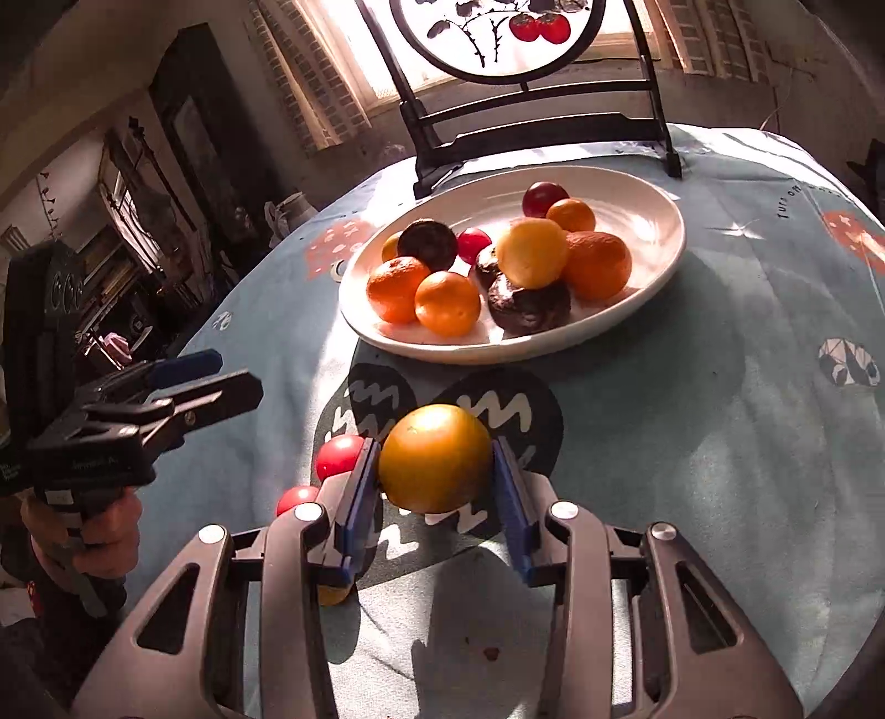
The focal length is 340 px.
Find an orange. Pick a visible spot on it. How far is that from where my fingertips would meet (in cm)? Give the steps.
Where the fingertips would meet: at (441, 454), depth ≈ 12.9 cm
Orange: at (447, 298), depth ≈ 17.9 cm
Ahead = object depth − fingertip depth = 17.9 − 12.9 = 5.0 cm
Right of the fingertips ≈ 0.4 cm
Down from the fingertips ≈ -7.0 cm
Straight-line distance = √(ahead² + right² + down²) = √(5.0² + 0.4² + (-7.0)²) = 8.6 cm
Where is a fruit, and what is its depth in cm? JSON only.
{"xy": [435, 463], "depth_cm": 10.2}
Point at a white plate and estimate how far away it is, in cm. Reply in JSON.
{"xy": [631, 208], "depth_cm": 21.8}
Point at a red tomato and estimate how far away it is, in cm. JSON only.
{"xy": [336, 458], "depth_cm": 15.1}
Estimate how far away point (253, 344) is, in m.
0.32
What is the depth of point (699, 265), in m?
0.17
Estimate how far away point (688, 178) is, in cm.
25.5
